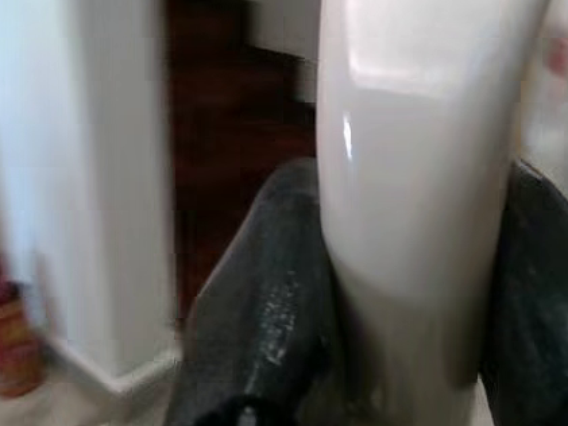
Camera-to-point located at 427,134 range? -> around 5.5 centimeters
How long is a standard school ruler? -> About 30 centimetres
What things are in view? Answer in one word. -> Gripper, handle, wall, stairs, floor, container
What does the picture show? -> Dark gripper fingers are around a glossy white, handle-like object, with a white wall, dark reddish-brown steps and a pale floor blurred behind.
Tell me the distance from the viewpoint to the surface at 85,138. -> around 87.6 centimeters
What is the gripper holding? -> It is holding a smooth, glossy white object that looks like a handle.
